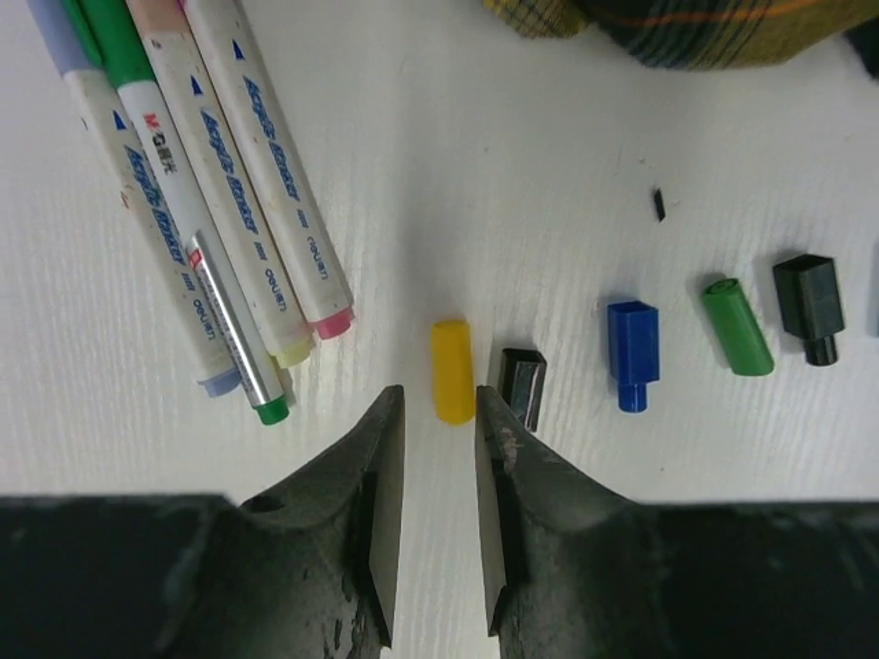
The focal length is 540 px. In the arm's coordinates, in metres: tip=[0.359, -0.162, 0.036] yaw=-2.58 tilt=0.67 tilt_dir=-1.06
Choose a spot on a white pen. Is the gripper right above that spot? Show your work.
White pen: pixel (224, 40)
Spot straight below the gripper: (437, 382)
Offset right in the picture ≈ -0.054 m
Offset up in the picture ≈ 0.094 m
Picture right, in the arm's axes = (cos(yaw), sin(yaw)) = (cos(-2.58), sin(-2.58)) = (-0.846, -0.533)
Picture up, in the arm's axes = (-sin(yaw), cos(yaw)) = (0.533, -0.846)
Move = offset right · picture right + offset up · picture up = -0.054 · (-0.846, -0.533) + 0.094 · (0.533, -0.846) = (0.096, -0.051) m
New position = tip + move = (0.359, -0.162) + (0.096, -0.051) = (0.455, -0.213) m
Distance to move = √(0.096² + (-0.051)²) = 0.109 m
Lined up (within 0.02 m)? 0.109 ≥ 0.02, so no
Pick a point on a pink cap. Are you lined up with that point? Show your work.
Pink cap: pixel (334, 326)
Spot straight below the gripper: (437, 382)
Offset right in the picture ≈ -0.030 m
Offset up in the picture ≈ 0.019 m
Picture right, in the arm's axes = (cos(yaw), sin(yaw)) = (cos(-2.58), sin(-2.58)) = (-0.846, -0.533)
Picture up, in the arm's axes = (-sin(yaw), cos(yaw)) = (0.533, -0.846)
Move = offset right · picture right + offset up · picture up = -0.030 · (-0.846, -0.533) + 0.019 · (0.533, -0.846) = (0.036, 0.000) m
New position = tip + move = (0.359, -0.162) + (0.036, 0.000) = (0.395, -0.162) m
Distance to move = √(0.036² + 0.000²) = 0.036 m
Lined up (within 0.02 m)? 0.036 ≥ 0.02, so no
